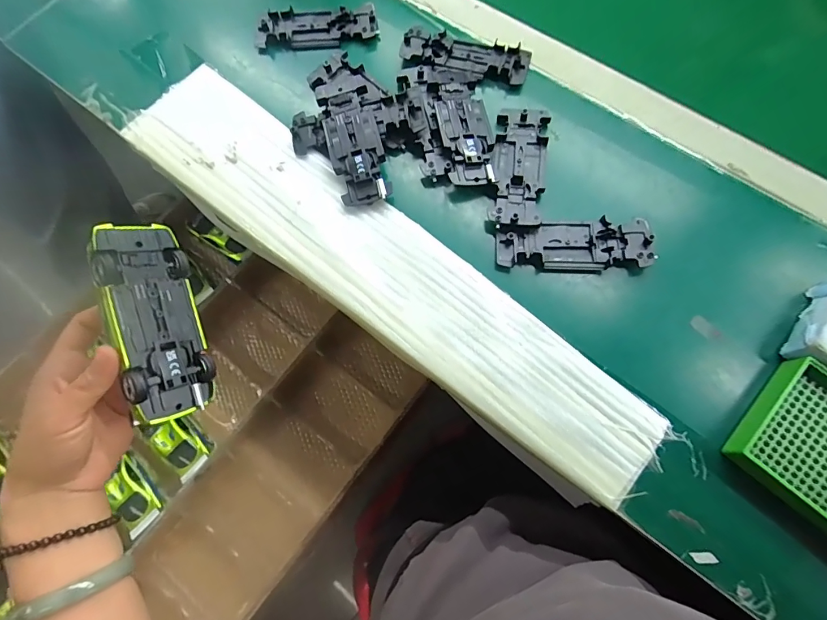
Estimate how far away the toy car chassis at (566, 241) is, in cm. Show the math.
Opposite edges: (495, 252), (654, 239)
True span ≈ 13.5 cm
Apparent span = √((654 - 495)² + (252 - 239)²) = 160 px
Focal length ≈ 420 px
Distance = focal length · true span / apparent span = 420 · 13.5 / 160 = 35.4 cm
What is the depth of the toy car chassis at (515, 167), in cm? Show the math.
Opposite edges: (524, 108), (513, 226)
True span ≈ 10.6 cm
Apparent span = √((524 - 513)² + (226 - 108)²) = 119 px
Distance = focal length · true span / apparent span = 420 · 10.6 / 119 = 37.4 cm
